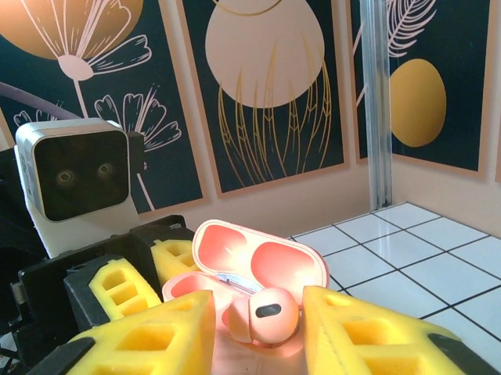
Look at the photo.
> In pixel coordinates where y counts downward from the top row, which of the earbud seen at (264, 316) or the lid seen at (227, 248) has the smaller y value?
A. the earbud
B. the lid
B.
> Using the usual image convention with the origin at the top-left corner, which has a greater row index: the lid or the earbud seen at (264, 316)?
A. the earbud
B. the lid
A.
